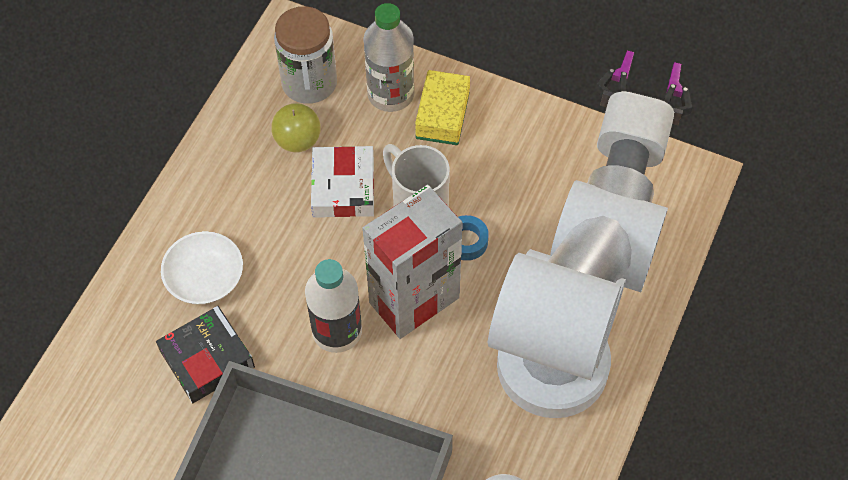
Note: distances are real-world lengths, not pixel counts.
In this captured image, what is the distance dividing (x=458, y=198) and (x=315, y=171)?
0.180m

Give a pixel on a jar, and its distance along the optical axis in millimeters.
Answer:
(305, 55), 1665 millimeters

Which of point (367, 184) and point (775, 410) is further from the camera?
point (775, 410)

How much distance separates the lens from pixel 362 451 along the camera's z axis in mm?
1517

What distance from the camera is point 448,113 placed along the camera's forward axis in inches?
66.97

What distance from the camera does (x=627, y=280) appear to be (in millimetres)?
1475

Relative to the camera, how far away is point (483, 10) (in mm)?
2885

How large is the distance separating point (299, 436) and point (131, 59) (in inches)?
59.25

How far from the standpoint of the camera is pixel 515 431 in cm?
153.1

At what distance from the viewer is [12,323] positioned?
252.8cm

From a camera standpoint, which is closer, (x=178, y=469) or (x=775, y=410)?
(x=178, y=469)

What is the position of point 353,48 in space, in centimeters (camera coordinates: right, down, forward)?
(-9.3, -25.4, 179.7)

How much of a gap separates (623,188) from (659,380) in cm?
104.0

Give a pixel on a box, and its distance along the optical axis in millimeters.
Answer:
(413, 260), 1447 millimeters

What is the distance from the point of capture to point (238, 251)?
1619 millimetres

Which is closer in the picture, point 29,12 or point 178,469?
point 178,469

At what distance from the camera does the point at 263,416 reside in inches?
60.57

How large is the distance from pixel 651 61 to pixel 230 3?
35.39 inches

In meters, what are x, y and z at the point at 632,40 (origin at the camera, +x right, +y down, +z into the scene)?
(0.437, -0.418, 2.843)
